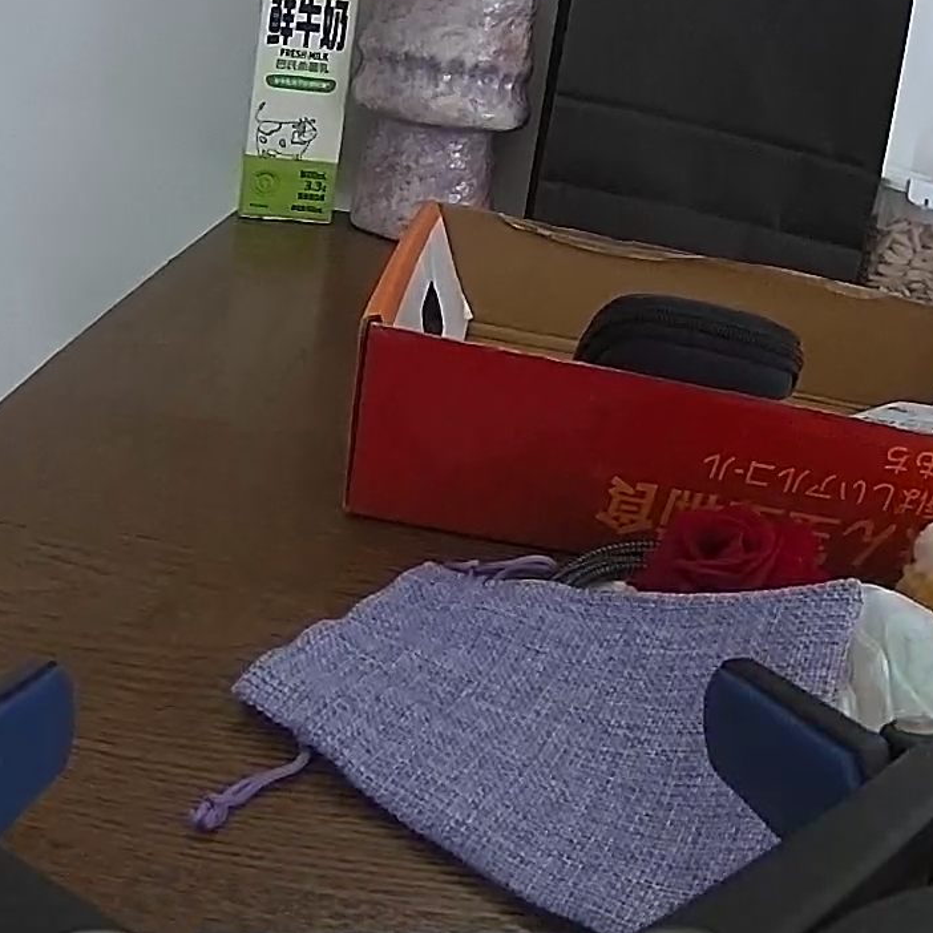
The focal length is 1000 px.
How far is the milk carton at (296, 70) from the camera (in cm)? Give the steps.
Physical span ≈ 6.8 cm
Edges: (257, 66), (348, 77)
Span in pixels = √((348 - 257)² + (77 - 66)²) = 92 px
Distance from the camera = focal length × physical span / span in pixels = 1000 × 6.8 / 92 = 73.9 cm
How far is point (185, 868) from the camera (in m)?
0.198
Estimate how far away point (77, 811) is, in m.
0.208
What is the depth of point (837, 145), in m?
0.657
